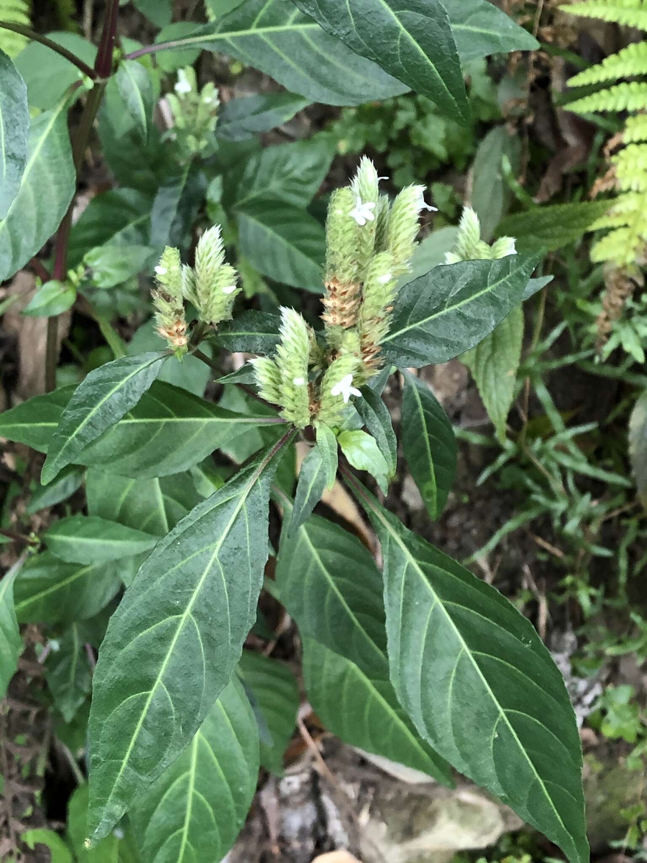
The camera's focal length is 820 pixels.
How long is the flower bud cluster at pixel (x=194, y=289), in cm? No need to be exact. Spell it out.
four centimetres
How wide should I open the fingers to get around the flower bud cluster at pixel (x=194, y=289), in cm? No need to be exact. Spell it out.
three centimetres
distance from camera to the flower bud cluster at pixel (x=194, y=289), in cm? No need to be exact. Spell it out.
twenty-seven centimetres
